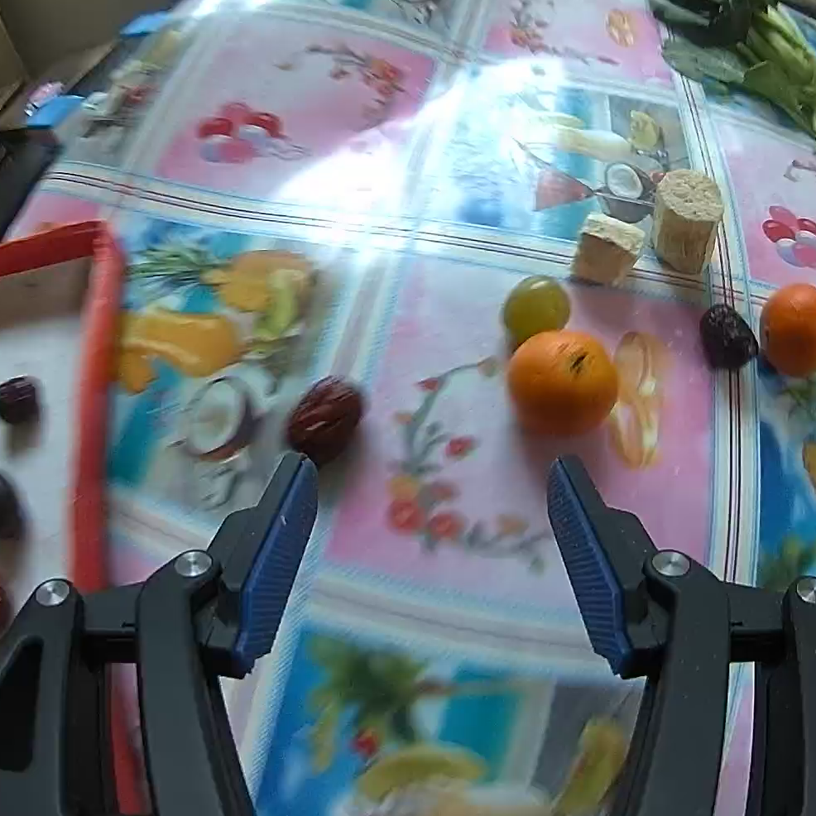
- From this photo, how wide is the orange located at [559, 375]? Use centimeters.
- About 3.4 cm.
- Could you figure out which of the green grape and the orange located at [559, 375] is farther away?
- The green grape.
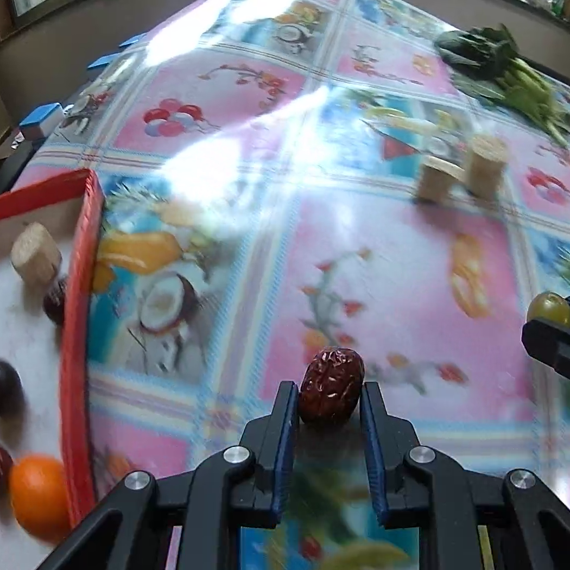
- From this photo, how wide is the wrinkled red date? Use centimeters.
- About 2.1 cm.
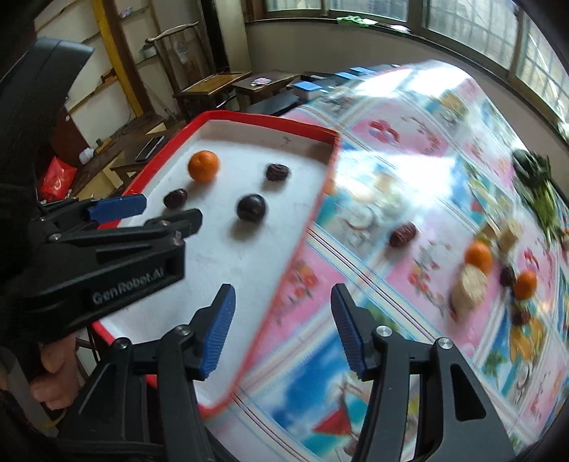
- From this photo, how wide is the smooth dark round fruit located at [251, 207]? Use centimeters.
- About 2.6 cm.
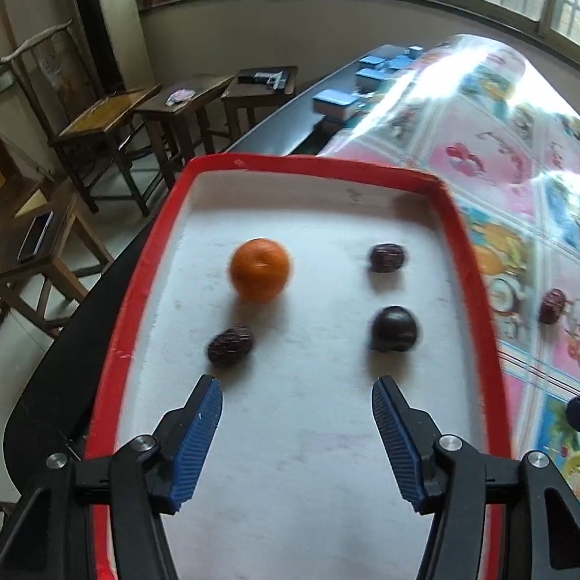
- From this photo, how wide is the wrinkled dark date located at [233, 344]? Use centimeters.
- About 1.7 cm.
